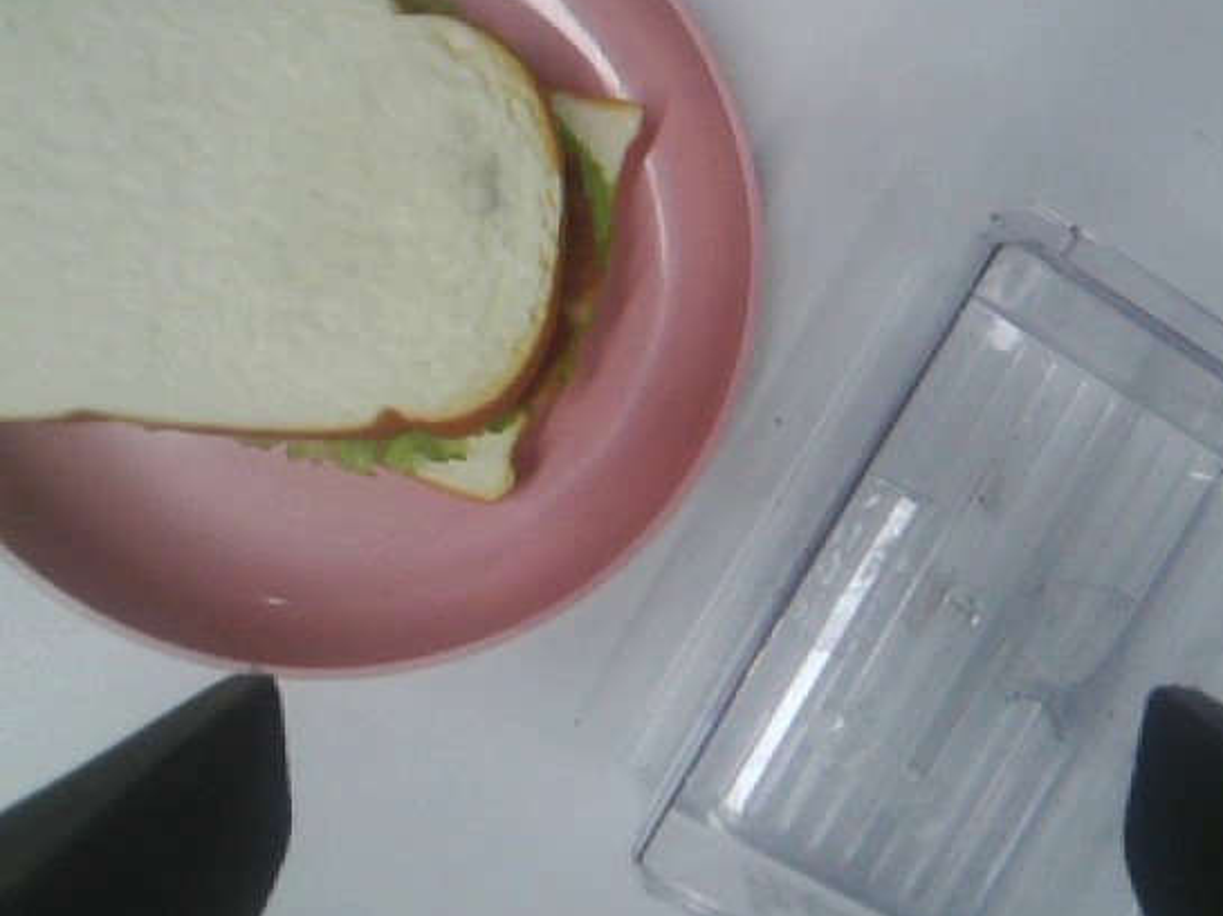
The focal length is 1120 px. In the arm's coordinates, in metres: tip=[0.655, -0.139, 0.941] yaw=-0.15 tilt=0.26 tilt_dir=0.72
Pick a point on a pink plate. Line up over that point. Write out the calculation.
Pink plate: at (227, 551)
Going straight down, the gripper lands at: (584, 466)
Error right in the picture ≈ -0.091 m
Error up in the picture ≈ -0.020 m
Picture right, in the arm's axes = (cos(yaw), sin(yaw)) = (cos(-0.15), sin(-0.15)) = (0.989, -0.149)
Picture up, in the arm's axes = (-sin(yaw), cos(yaw)) = (0.149, 0.989)
Move = error right · picture right + error up · picture up = -0.091 · (0.989, -0.149) + (-0.020) · (0.149, 0.989) = (-0.093, -0.006) m
New position = tip + move = (0.655, -0.139) + (-0.093, -0.006) = (0.562, -0.145) m
Length of the move = √((-0.093)² + (-0.006)²) = 0.093 m
Already lined up (within 0.02 m)? 0.093 ≥ 0.02, so no
